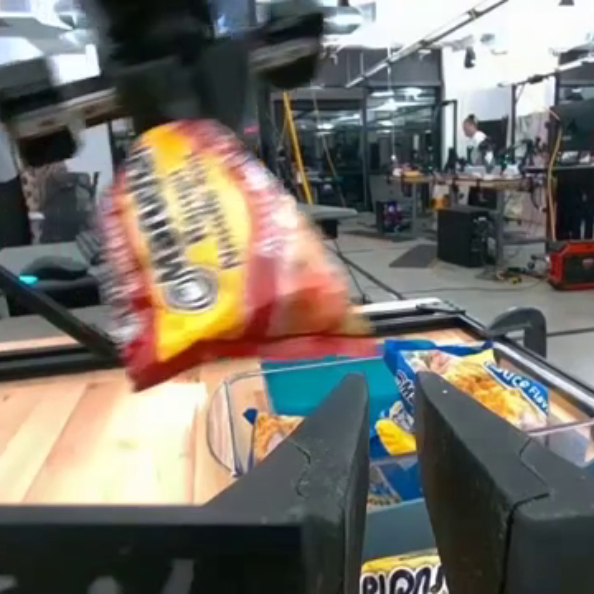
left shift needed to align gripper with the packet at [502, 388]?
nope
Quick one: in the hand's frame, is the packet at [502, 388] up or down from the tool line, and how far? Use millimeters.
130 down
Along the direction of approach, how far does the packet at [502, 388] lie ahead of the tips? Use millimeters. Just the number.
226
